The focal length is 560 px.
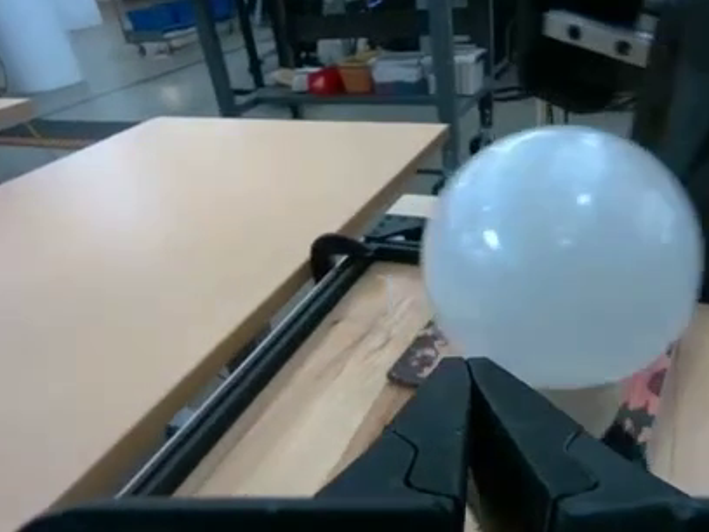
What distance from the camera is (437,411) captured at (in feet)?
0.254

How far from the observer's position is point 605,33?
19.6 cm

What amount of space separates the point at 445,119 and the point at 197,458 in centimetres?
223.3

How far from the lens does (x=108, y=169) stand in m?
1.102

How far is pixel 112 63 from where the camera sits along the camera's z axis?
5.303 meters

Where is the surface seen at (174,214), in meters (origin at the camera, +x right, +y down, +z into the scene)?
(-0.262, -0.075, 0.867)

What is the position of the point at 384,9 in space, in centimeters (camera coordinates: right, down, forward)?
(15.5, -123.8, 275.1)

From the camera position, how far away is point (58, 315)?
667mm

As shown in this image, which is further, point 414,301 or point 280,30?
point 280,30

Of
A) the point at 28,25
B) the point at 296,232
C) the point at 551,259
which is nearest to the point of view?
the point at 551,259

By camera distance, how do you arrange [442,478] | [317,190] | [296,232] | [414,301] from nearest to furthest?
1. [442,478]
2. [414,301]
3. [296,232]
4. [317,190]

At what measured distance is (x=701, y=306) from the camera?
0.506m

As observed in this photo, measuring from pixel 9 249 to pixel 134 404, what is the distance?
46.8 cm

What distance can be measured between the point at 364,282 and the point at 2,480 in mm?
368

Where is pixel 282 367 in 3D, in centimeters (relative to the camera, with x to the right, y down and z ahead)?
(-6.6, 9.6, 53.5)

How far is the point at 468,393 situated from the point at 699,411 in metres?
0.415

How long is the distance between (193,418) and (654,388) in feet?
1.216

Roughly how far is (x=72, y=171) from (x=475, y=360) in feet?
3.859

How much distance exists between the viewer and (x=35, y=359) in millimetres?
601

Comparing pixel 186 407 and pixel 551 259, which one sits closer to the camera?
pixel 551 259

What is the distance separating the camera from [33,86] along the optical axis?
16.227 ft

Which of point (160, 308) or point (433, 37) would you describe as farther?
point (433, 37)

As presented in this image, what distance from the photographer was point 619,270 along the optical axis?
0.377ft
